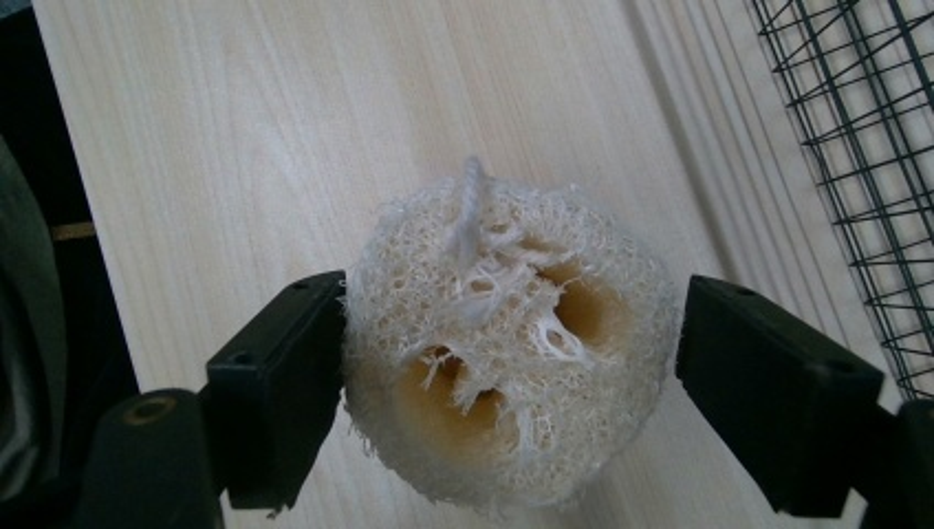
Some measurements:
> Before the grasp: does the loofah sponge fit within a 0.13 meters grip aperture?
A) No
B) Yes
B
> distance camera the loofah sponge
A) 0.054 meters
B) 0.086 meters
B
